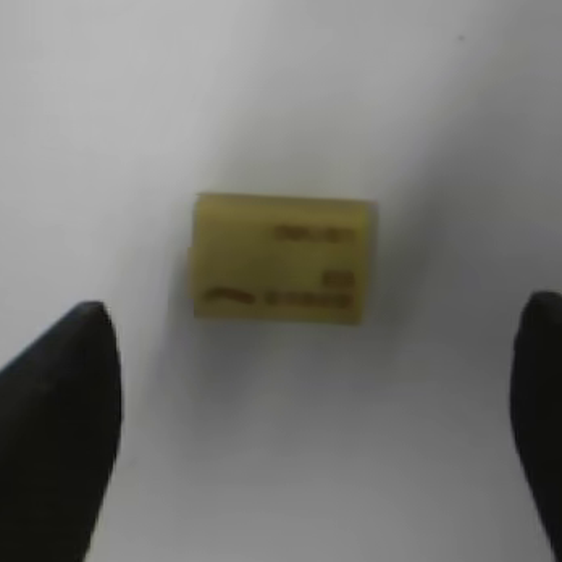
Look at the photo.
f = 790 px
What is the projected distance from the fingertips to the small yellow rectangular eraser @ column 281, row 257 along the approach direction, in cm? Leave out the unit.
2.4

